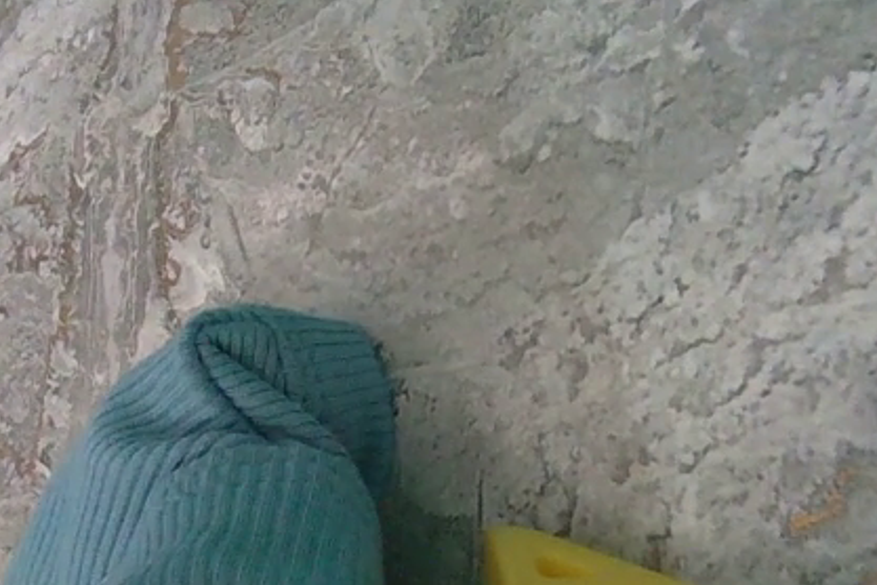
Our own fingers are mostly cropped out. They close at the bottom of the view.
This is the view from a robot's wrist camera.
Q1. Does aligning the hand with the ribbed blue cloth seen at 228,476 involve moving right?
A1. no

